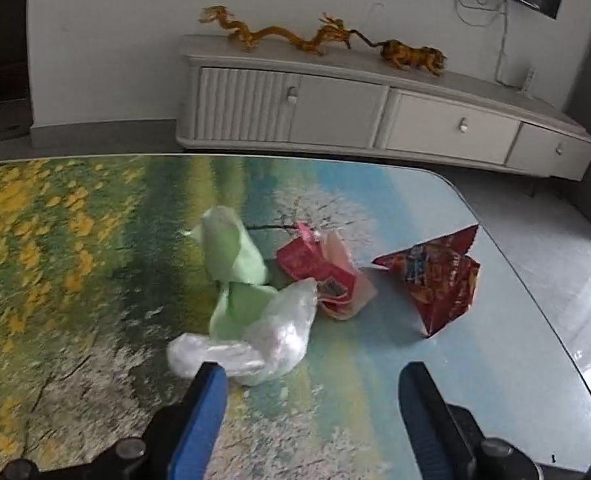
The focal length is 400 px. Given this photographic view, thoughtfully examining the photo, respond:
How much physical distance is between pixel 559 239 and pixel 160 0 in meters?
1.735

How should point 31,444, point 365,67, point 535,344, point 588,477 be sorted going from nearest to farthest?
point 588,477, point 31,444, point 535,344, point 365,67

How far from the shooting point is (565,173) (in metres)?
1.571

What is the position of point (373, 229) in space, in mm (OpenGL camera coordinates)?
(72, 10, -368)

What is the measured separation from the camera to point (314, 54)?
46.98 inches

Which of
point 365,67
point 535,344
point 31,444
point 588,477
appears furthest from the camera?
point 365,67

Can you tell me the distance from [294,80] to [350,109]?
0.673 feet

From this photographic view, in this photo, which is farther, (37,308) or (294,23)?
(294,23)

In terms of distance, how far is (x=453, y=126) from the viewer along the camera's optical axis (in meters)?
1.329

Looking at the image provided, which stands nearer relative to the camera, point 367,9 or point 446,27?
point 367,9

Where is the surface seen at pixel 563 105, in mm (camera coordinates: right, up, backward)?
(1408, 740, -1706)

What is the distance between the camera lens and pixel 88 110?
4.233 feet

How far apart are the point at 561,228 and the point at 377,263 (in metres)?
1.580

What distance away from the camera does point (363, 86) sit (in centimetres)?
116.6

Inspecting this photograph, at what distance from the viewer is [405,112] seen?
4.123 ft

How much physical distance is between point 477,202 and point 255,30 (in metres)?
1.050

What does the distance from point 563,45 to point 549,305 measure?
133.5 centimetres

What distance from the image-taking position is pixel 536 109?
4.651ft

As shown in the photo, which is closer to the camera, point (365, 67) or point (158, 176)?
point (158, 176)

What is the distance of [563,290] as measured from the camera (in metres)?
1.130

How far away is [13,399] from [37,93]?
56.73 inches

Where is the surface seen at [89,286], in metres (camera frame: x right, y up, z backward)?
(-0.150, -0.032, -0.264)

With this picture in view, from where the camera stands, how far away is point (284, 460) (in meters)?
0.191
